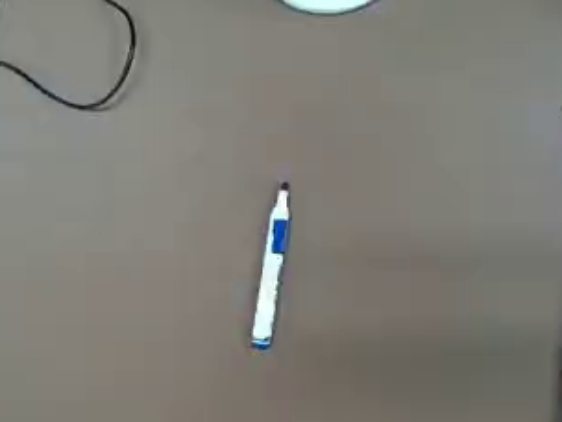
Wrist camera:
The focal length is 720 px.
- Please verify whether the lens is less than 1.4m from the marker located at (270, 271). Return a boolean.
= True
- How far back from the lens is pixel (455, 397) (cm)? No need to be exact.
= 61
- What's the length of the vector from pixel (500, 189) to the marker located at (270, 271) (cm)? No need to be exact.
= 20
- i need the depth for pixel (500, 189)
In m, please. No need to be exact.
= 0.61
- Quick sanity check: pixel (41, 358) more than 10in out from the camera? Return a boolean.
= True
